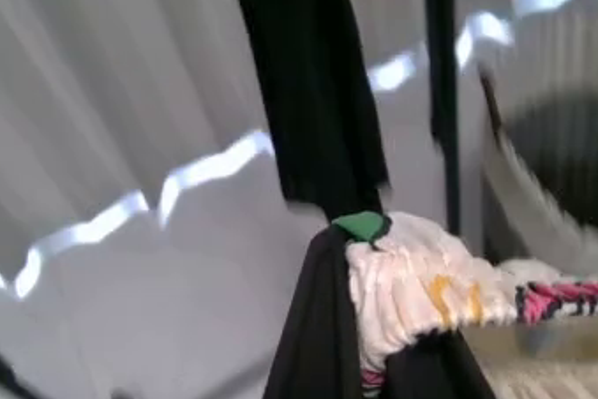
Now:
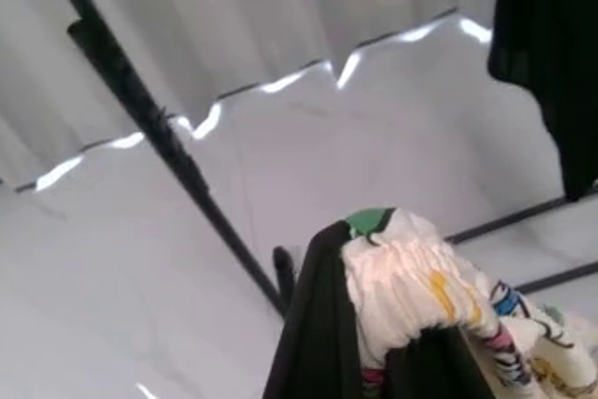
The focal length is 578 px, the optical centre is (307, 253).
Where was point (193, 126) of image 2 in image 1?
[7, 280]
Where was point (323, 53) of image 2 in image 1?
[133, 185]
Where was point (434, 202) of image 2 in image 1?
[265, 316]
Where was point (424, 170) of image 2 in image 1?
[250, 286]
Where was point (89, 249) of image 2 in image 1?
out of view
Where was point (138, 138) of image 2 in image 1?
out of view
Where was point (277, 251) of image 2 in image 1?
out of view
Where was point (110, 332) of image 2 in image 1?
out of view
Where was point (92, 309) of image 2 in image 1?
out of view
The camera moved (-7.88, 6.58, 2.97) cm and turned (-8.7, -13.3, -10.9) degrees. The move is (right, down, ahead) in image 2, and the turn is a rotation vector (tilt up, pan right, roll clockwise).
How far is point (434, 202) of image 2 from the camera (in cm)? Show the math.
Match in image 1: (265, 316)
Lens distortion: small
Without the rotation = (265, 316) rotated by (8.7, 13.3, 10.9) degrees = (396, 232)
Disparity in x = 396 − 434 = -38 px
Pixels from centre = 396 − 307 = 89 px
Depth = (focal length × move right − pixels from centre × move ahead) / disparity = (578 × (-7.88) − 89 × 2.97) / (-38) = (-4554.64 − 264.33) / (-38) = -4818.97 / (-38) = 126.8 cm
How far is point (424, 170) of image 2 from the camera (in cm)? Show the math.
Match in image 1: (250, 286)
Lens distortion: small
Without the rotation = (250, 286) rotated by (8.7, 13.3, 10.9) degrees = (387, 200)
Disparity in x = 387 − 424 = -37 px
Pixels from centre = 387 − 307 = 80 px
Depth = (focal length × move right − pixels from centre × move ahead) / disparity = (578 × (-7.88) − 80 × 2.97) / (-37) = (-4554.64 − 237.6) / (-37) = -4792.24 / (-37) = 129.5 cm
